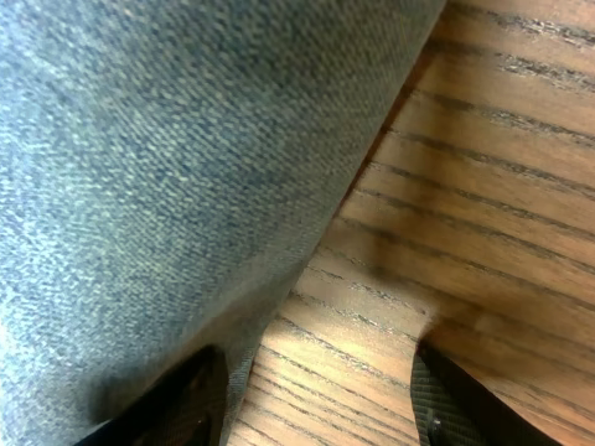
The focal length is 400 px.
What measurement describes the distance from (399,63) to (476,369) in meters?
0.07

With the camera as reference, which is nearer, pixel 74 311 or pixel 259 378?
pixel 74 311

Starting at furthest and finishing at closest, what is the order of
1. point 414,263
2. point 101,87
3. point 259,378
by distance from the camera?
point 259,378, point 414,263, point 101,87

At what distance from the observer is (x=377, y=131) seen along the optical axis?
7.7 cm

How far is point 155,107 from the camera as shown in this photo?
0.06m

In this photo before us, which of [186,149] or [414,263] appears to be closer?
[186,149]

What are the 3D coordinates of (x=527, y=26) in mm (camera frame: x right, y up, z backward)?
(39, 33, -65)

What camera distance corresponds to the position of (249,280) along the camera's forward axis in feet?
0.27

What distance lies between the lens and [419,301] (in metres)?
0.09

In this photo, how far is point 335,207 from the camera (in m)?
0.09

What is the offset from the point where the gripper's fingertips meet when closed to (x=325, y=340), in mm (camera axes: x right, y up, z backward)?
(2, 5, -5)

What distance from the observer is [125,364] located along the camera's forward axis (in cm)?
8.4

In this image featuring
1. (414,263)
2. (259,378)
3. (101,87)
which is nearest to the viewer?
(101,87)

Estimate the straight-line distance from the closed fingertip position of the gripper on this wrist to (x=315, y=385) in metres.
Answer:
0.01

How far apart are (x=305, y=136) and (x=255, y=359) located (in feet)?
0.22

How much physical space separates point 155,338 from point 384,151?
59 millimetres

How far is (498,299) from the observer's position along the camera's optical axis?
8.4 centimetres

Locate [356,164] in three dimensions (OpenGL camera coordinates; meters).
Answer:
(0.012, 0.012, -0.079)

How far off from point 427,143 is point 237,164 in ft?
0.12

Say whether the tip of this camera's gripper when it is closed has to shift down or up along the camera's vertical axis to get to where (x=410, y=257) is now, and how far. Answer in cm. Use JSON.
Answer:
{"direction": "up", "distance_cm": 2.7}

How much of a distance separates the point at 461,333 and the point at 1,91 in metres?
0.10

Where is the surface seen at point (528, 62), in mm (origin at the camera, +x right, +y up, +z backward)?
(40, 28, -67)

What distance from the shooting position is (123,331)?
80 millimetres

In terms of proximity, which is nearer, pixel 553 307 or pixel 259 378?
pixel 553 307

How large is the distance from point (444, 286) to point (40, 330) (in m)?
0.08

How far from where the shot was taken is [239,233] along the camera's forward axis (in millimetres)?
73

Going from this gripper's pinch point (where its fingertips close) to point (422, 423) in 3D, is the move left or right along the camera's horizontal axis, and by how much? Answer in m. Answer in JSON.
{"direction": "right", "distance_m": 0.023}
